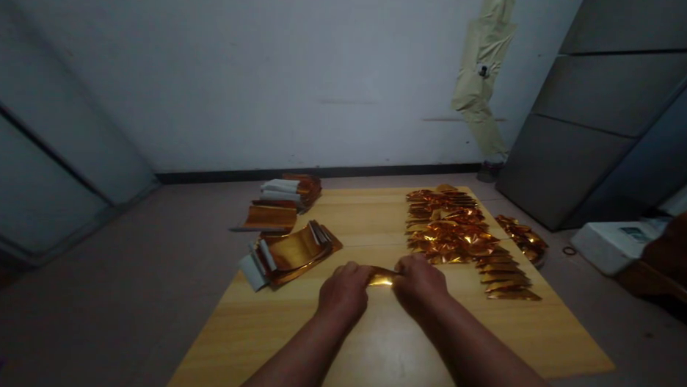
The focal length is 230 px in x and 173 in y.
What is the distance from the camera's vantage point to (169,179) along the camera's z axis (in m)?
2.127

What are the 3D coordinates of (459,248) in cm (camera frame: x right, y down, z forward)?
(24.9, 16.1, 46.9)

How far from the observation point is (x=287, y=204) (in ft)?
2.206

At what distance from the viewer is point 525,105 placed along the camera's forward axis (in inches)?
56.47

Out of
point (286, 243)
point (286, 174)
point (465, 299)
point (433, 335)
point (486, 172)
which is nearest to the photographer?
point (433, 335)

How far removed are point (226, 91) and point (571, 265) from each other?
7.554ft

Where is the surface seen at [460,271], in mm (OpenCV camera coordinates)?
(232, 208, 433)

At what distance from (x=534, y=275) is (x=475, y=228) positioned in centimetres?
16.1

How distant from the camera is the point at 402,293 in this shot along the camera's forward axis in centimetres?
37.9

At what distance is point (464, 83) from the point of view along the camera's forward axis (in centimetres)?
126.7

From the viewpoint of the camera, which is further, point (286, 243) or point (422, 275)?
point (286, 243)

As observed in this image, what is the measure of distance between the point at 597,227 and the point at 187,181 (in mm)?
2773

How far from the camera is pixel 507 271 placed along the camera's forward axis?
16.20 inches

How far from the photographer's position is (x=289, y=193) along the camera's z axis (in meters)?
0.635

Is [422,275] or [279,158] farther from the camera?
[279,158]

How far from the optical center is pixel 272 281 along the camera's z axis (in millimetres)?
464

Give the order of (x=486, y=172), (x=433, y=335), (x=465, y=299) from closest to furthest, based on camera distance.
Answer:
(x=433, y=335)
(x=465, y=299)
(x=486, y=172)

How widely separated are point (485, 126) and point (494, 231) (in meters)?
1.513

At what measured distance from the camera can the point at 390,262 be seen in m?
0.474

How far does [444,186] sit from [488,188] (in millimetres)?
1124

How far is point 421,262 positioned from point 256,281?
1.033 ft

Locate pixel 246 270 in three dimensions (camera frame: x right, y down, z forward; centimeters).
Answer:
(-18.6, 20.3, 52.6)

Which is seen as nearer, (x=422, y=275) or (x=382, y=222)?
(x=422, y=275)
